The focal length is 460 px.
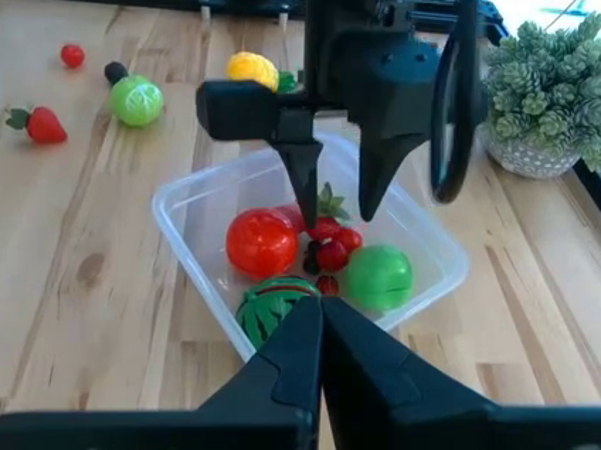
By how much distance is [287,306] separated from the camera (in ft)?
0.950

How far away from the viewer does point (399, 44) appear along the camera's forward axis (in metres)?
0.261

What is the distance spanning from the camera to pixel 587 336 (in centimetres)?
39.4

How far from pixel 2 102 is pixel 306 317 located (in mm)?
541

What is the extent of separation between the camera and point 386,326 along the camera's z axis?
0.958 ft

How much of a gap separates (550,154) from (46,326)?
0.489 metres

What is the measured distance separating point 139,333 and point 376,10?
0.872ft

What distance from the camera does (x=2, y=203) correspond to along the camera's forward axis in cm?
39.4

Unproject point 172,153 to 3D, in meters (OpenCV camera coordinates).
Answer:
(-0.134, -0.074, 0.472)

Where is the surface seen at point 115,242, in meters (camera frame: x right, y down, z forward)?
(-0.158, 0.015, 0.383)

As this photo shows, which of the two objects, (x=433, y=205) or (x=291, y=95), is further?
(x=433, y=205)

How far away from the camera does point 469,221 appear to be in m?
0.469

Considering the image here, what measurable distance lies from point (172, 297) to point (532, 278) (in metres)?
0.322

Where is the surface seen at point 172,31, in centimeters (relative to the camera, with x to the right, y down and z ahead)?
(-18.3, -27.5, 64.9)

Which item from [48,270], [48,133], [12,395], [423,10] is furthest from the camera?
[423,10]

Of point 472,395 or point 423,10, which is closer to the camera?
point 472,395

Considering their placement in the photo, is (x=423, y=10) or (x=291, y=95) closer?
(x=291, y=95)

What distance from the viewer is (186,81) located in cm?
57.0

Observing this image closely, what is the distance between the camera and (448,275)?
0.317m

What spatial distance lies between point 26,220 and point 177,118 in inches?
7.93

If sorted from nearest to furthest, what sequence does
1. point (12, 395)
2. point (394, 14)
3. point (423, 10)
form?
point (394, 14), point (12, 395), point (423, 10)

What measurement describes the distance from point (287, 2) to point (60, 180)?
462 millimetres

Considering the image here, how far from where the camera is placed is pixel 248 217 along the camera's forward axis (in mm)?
356
